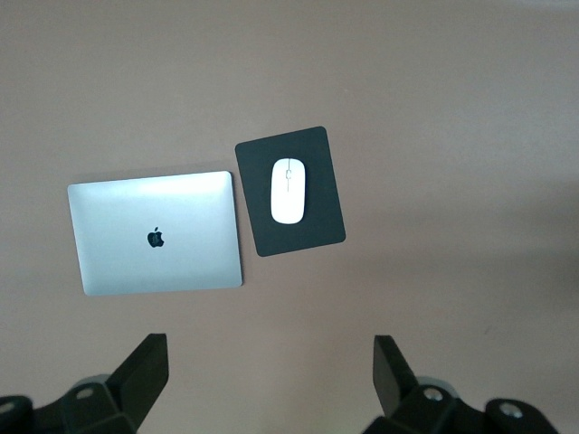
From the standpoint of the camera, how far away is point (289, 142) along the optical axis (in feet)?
2.02

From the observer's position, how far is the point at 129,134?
0.62 m

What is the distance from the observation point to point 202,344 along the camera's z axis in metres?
0.67

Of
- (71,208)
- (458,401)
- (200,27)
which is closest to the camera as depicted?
(458,401)

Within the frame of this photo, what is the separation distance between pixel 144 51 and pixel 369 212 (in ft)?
1.59

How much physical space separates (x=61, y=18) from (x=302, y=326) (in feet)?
2.28

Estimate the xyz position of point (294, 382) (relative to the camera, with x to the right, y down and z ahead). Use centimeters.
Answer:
(0.4, 31.1, 67.3)

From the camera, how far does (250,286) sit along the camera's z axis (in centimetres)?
65.2

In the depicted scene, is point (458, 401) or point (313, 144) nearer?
point (458, 401)

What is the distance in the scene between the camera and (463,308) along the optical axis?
64.2 centimetres

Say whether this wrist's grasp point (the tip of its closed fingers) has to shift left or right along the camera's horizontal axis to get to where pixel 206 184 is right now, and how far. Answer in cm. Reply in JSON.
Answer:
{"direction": "left", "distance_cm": 14.2}

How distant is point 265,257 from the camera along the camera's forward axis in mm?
644

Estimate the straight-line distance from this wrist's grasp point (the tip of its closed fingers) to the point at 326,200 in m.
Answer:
0.48

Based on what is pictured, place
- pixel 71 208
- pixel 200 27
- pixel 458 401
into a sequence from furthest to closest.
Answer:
1. pixel 71 208
2. pixel 200 27
3. pixel 458 401

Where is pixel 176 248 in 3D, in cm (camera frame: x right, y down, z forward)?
(-21.1, 5.0, 64.1)

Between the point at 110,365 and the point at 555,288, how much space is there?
0.85 meters

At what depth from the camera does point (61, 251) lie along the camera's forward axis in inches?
25.90

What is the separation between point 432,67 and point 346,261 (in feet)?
1.20

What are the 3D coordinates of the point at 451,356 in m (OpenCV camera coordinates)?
(0.300, 0.255, 0.654)

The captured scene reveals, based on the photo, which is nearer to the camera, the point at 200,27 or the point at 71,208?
the point at 200,27

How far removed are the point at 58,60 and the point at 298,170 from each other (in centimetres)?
46.7

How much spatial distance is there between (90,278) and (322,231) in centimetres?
44.4

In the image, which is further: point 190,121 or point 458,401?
point 190,121

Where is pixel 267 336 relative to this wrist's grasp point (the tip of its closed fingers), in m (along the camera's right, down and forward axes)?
(-0.037, 0.158, 0.499)

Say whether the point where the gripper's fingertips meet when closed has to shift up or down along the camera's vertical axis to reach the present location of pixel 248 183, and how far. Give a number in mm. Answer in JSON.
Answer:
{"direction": "up", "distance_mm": 128}

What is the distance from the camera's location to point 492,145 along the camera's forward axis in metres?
0.60

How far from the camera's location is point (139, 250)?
2.115 ft
